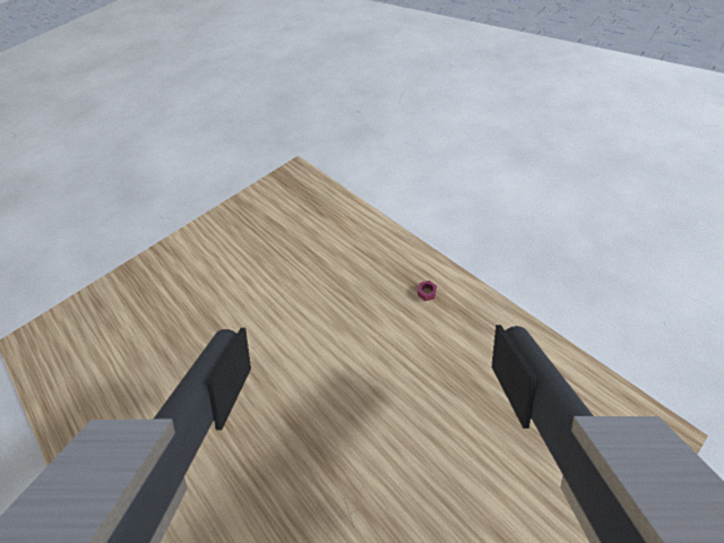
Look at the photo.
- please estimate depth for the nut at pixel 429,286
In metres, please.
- 0.222 metres
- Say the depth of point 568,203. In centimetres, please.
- 25.7 centimetres
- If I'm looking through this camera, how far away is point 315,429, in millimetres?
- 184 millimetres
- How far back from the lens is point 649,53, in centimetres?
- 206.7 centimetres
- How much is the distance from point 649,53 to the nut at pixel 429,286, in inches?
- 102.6 inches
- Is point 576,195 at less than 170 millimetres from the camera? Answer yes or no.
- no
